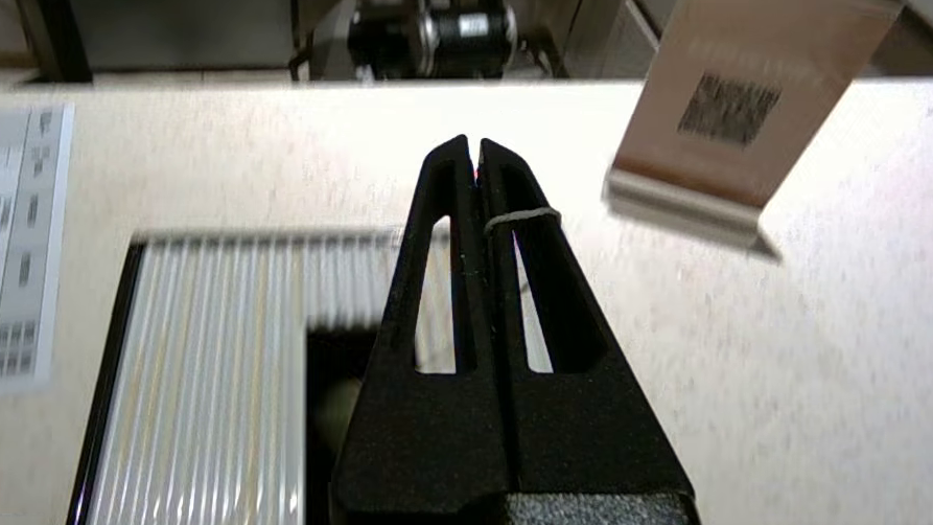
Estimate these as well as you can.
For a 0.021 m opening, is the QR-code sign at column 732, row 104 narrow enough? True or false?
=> False.
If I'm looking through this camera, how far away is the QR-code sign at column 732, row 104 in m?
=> Maybe 0.39 m.
